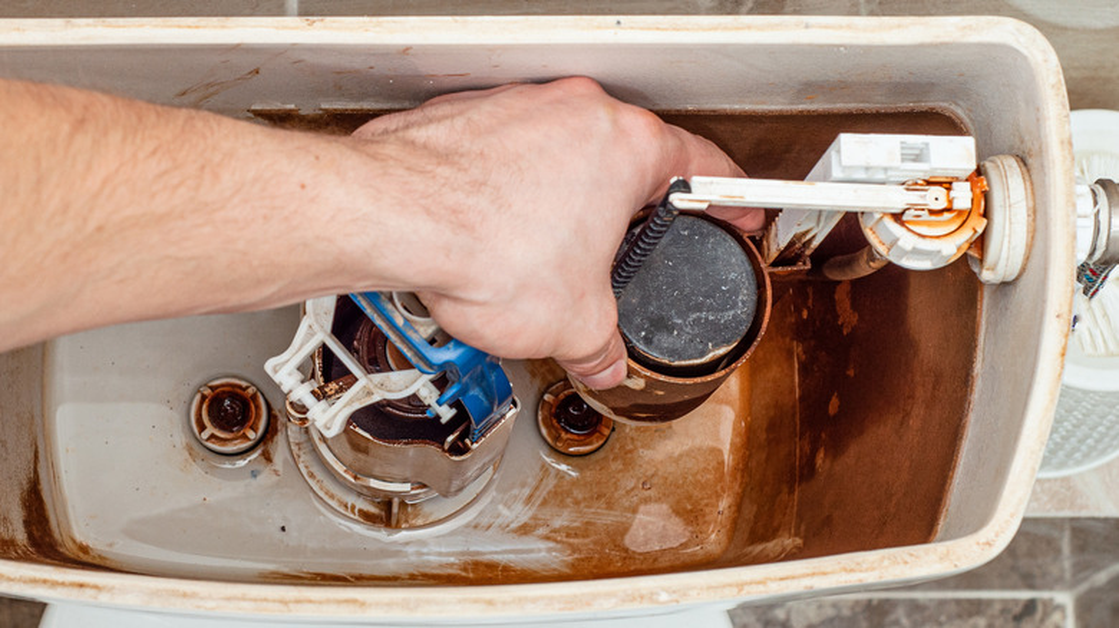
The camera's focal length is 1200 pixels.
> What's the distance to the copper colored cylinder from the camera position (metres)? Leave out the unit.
0.454
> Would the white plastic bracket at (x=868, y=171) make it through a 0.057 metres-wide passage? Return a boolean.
true
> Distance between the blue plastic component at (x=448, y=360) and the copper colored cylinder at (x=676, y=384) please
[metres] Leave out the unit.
0.089
